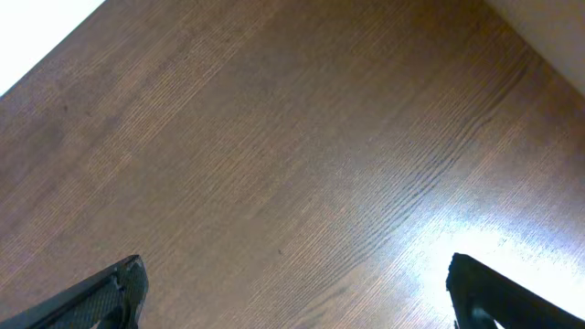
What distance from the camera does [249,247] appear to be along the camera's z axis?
329mm

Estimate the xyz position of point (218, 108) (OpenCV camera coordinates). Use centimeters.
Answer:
(-8.1, -6.2, 33.5)

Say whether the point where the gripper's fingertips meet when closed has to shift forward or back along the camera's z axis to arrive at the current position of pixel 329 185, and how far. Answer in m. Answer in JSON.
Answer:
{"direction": "forward", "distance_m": 0.244}

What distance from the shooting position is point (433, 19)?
14.15 inches

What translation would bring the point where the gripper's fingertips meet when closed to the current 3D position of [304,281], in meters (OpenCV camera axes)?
(0.017, 0.097, 0.237)

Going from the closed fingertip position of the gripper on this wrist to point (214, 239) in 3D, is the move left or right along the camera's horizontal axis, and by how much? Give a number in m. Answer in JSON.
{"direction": "left", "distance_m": 0.083}

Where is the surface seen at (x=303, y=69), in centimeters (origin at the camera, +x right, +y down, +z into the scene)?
(1.5, -10.9, 34.4)

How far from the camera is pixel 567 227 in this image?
0.356 meters

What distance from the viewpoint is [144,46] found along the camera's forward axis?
0.333 meters

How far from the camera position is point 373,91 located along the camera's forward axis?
349 mm

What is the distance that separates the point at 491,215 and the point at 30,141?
0.530m

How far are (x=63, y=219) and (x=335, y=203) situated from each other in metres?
0.297

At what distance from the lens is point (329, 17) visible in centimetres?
35.0

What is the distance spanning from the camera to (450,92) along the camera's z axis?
0.356 metres

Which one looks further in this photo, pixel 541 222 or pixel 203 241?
pixel 541 222

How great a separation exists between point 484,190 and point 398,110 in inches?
5.56

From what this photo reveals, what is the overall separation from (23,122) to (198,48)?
0.206m

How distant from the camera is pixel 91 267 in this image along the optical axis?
0.316m

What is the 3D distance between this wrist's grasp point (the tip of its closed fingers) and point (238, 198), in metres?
0.243

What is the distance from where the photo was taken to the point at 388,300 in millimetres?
337

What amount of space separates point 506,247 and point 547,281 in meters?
0.065

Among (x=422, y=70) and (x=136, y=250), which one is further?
(x=422, y=70)

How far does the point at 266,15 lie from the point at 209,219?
0.243 meters

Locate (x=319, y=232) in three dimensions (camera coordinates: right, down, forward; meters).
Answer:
(0.033, 0.078, 0.335)
